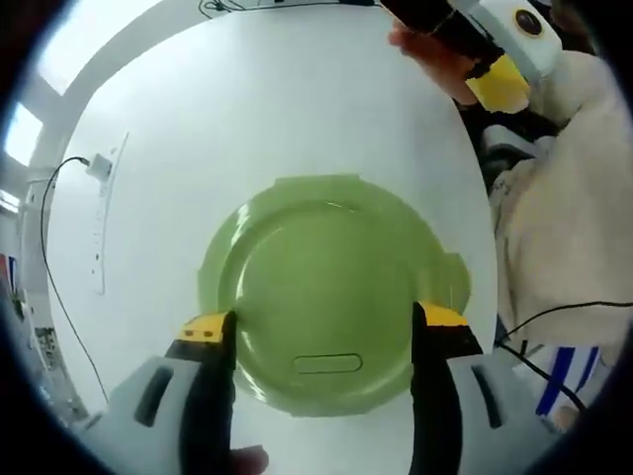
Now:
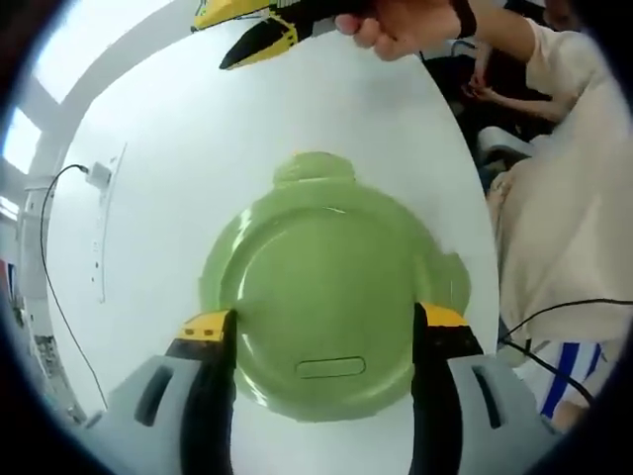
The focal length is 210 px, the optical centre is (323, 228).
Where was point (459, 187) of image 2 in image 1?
[462, 186]
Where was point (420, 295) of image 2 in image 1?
[419, 294]
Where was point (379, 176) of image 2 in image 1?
[381, 172]
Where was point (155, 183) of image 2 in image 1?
[156, 175]
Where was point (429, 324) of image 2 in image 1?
[428, 323]
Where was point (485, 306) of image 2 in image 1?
[483, 306]
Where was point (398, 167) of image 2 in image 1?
[400, 164]
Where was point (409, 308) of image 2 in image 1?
[408, 307]
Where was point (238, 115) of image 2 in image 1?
[240, 107]
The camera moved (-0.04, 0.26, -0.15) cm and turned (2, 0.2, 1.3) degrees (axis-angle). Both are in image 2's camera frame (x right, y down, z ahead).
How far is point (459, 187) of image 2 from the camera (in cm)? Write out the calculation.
In image 1: (462, 186)
Lens distortion: too large to triangulate
Depth by eye ≈ 20.9 cm
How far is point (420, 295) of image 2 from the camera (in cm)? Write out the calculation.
In image 1: (419, 294)
Lens distortion: too large to triangulate
Depth by eye ≈ 11.5 cm
